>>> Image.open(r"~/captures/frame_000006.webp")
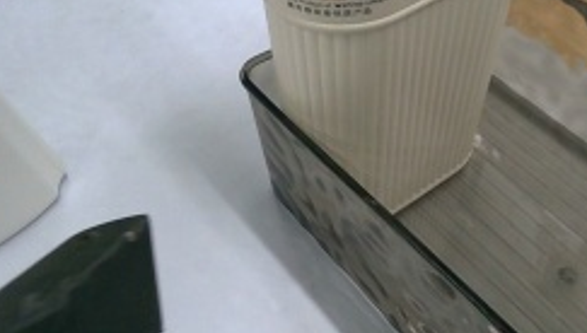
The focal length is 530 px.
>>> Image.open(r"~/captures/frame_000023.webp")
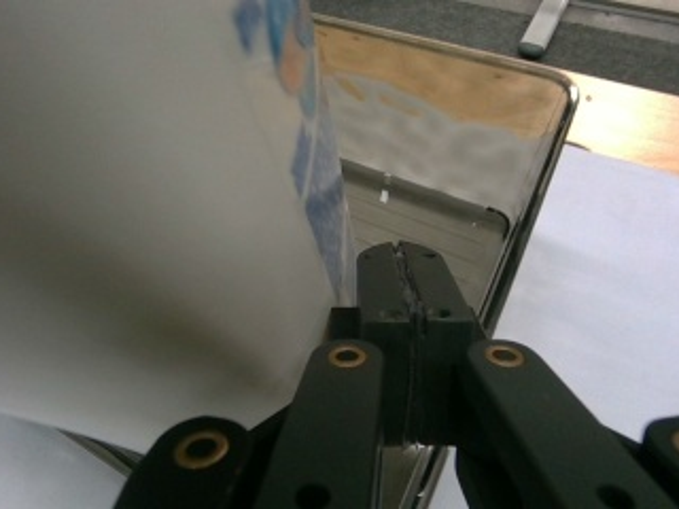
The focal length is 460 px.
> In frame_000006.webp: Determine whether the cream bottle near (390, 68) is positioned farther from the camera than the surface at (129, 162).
no
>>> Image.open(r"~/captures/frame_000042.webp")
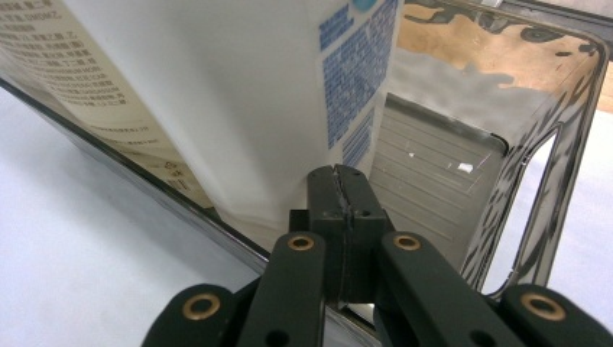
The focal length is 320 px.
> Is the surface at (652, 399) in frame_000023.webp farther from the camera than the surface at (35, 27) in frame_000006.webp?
no
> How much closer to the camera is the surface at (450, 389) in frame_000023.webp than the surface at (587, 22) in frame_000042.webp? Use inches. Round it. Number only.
43
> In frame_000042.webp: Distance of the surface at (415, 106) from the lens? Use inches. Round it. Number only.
8
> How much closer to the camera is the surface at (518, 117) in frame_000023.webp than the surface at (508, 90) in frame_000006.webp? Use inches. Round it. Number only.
5
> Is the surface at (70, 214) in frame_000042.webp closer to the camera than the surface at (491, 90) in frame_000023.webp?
no
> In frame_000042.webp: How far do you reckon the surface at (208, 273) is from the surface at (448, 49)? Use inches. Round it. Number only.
7
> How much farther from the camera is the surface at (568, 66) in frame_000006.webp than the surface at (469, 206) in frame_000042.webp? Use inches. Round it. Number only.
3
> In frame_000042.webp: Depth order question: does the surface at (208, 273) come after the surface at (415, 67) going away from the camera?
no
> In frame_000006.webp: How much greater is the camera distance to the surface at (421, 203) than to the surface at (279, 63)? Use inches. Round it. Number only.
3
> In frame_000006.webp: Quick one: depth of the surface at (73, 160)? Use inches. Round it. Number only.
12
